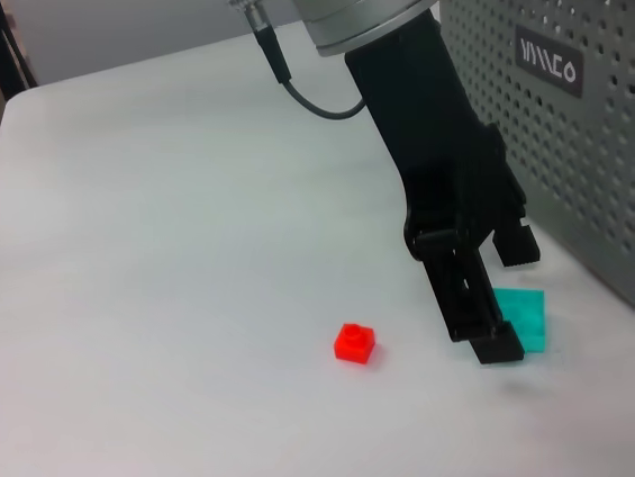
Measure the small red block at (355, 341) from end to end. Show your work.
Actual size ≈ 1.7 cm
Edges: (350, 361), (359, 326)
Size in the image = √((359 − 350)² + (361 − 326)²) = 36 px
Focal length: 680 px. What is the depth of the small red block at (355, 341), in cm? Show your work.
Depth = focal length × actual size / size in the image = 680 × 1.7 / 36 = 32.1 cm
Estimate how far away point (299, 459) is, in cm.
29.0
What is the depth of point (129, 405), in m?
0.332
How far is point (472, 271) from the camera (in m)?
0.277
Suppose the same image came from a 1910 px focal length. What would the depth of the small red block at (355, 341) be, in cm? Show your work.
Depth = focal length × actual size / size in the image = 1910 × 1.7 / 36 = 90.2 cm
